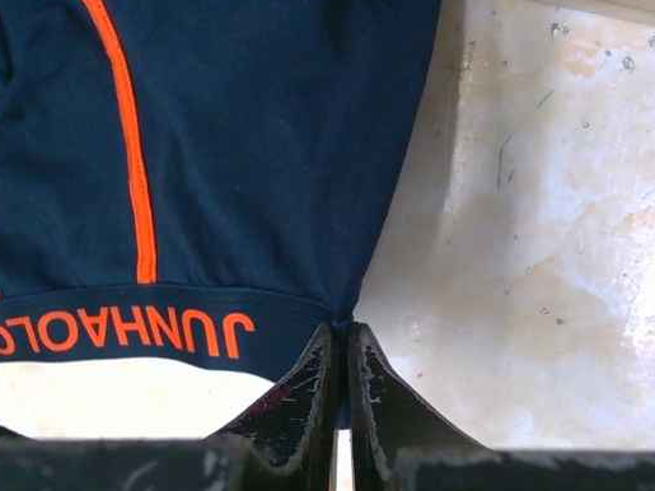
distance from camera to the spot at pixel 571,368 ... 16.7 cm
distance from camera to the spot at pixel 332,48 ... 16.7 cm
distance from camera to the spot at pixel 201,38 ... 18.3 cm
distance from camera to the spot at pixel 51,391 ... 26.8 cm
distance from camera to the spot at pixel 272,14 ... 17.0 cm
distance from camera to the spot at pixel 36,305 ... 24.1 cm
